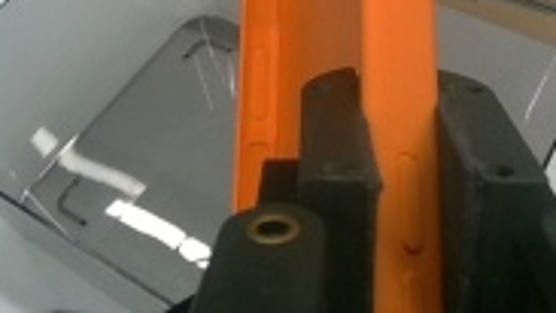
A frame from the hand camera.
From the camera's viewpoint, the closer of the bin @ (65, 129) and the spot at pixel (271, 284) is the spot at pixel (271, 284).
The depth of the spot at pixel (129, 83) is 0.384 meters.
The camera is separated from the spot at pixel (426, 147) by 0.090 meters.
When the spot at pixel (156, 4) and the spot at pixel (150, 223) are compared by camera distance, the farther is the spot at pixel (156, 4).
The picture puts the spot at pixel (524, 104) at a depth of 0.335 meters.
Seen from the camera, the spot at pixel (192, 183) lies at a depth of 0.344 meters.
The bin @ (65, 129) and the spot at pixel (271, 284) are 0.330 meters apart.
